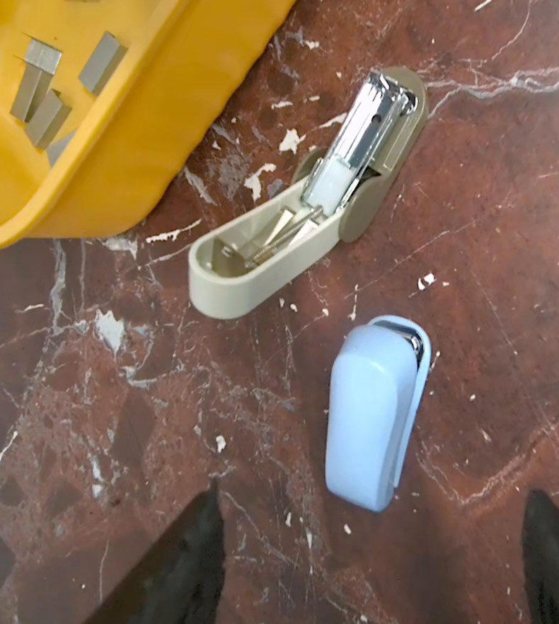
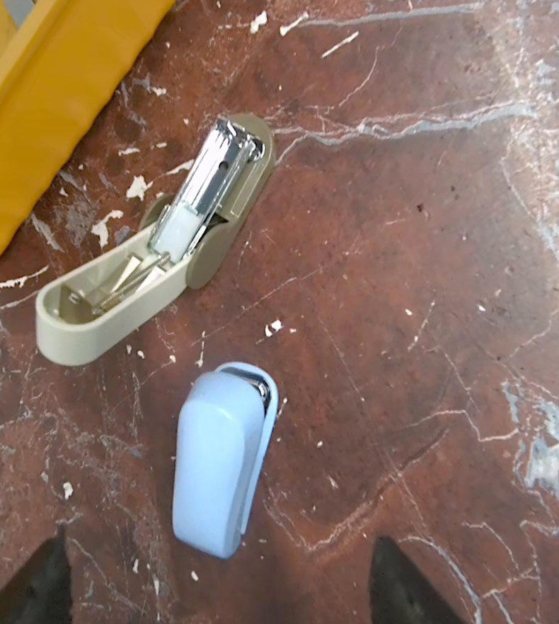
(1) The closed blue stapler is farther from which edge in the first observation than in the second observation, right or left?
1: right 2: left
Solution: 2
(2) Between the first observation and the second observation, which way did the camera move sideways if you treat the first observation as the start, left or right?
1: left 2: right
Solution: 2
